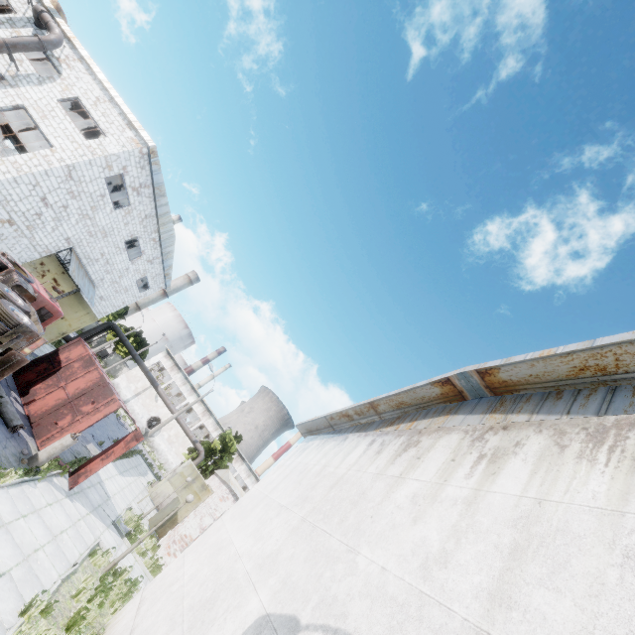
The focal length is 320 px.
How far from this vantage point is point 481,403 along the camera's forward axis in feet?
19.4

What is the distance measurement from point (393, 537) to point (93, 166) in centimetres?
2101

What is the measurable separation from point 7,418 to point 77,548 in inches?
205

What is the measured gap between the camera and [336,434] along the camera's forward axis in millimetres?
10375

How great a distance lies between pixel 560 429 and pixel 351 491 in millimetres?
3820

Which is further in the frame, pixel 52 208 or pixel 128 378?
pixel 128 378

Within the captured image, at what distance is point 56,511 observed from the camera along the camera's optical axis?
10.9m

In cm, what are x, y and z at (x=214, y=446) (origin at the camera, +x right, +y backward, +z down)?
(-1107, -3422, 1395)

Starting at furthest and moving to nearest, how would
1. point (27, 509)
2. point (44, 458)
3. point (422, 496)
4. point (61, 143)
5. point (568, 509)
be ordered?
point (61, 143) → point (44, 458) → point (27, 509) → point (422, 496) → point (568, 509)

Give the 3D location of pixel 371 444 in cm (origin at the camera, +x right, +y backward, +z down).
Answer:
(131, -768, 306)

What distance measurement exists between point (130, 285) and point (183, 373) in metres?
26.6

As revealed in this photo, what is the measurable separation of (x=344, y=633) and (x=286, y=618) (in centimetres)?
125

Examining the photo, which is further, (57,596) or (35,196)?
(35,196)

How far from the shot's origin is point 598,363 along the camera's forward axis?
4059mm

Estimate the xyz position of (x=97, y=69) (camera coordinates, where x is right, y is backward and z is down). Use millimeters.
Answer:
(-12492, -18047, -14071)

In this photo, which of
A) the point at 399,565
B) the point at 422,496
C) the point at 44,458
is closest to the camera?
the point at 399,565

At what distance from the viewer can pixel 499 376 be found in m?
5.47

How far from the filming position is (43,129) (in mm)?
15945

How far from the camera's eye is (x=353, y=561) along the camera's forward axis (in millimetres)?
4402

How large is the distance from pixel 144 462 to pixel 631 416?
41.9 m

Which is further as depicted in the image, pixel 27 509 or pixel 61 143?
pixel 61 143

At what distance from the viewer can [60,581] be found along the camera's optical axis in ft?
27.5

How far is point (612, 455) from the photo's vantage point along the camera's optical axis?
127 inches
